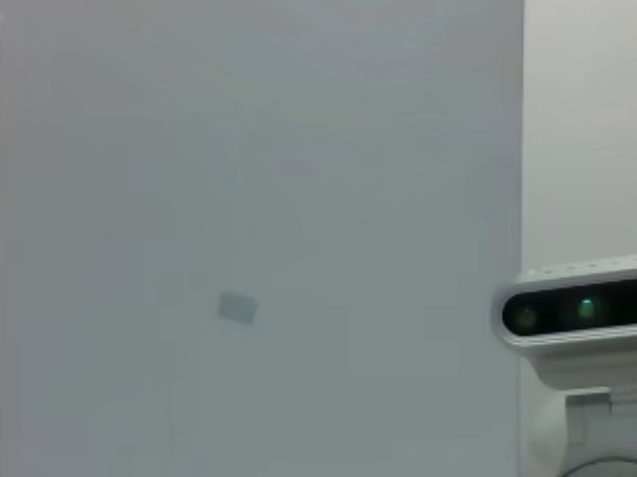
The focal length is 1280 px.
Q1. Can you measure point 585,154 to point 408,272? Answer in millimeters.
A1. Around 675 millimeters, point to point.

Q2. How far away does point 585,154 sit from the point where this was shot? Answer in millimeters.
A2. Maybe 1554 millimeters.

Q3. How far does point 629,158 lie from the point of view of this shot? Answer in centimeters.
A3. Estimated at 154.6 centimeters.

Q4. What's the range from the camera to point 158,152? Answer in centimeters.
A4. The depth is 97.3 centimeters.

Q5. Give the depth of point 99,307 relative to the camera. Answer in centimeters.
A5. I'd say 97.2 centimeters.

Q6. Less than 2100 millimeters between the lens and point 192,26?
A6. Yes.

